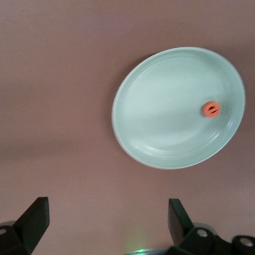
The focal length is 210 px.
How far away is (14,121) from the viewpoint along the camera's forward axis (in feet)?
1.078

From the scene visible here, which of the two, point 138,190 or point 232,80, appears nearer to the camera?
point 232,80

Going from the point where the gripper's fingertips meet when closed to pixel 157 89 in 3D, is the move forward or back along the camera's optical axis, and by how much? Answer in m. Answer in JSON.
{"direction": "forward", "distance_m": 0.147}

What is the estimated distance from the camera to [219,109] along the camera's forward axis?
323mm

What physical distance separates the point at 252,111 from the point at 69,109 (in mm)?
297

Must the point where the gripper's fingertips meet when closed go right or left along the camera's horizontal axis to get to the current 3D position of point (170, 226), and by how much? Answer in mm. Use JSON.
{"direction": "right", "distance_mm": 43}

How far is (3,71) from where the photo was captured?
29.1cm

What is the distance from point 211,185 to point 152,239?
201 millimetres

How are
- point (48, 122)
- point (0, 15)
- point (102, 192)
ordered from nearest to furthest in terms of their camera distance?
point (0, 15)
point (48, 122)
point (102, 192)

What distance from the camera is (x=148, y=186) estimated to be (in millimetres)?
405

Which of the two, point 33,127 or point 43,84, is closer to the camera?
point 43,84

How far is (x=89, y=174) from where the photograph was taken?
1.263 ft

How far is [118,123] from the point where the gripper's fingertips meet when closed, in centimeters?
16.9

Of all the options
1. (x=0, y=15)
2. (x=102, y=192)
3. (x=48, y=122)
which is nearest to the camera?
(x=0, y=15)

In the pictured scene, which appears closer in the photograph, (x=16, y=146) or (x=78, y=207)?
(x=16, y=146)

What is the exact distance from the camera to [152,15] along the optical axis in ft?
0.877

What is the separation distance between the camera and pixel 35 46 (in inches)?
10.95

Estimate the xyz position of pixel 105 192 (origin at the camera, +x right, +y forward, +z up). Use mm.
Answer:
(-44, 410, -131)

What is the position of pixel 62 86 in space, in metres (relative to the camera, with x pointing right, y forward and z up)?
(-0.097, 0.306, 0.061)

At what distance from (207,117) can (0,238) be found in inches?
12.11

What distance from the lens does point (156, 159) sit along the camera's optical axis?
0.357 m

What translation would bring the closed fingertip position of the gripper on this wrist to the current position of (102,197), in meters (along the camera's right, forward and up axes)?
(-0.037, 0.252, -0.081)

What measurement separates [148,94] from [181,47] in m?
0.080

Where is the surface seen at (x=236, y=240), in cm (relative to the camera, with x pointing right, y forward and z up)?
(5.2, 9.8, -5.4)

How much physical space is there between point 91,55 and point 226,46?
0.191 metres

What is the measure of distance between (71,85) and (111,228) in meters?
0.334

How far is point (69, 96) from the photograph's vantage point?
31.3 centimetres
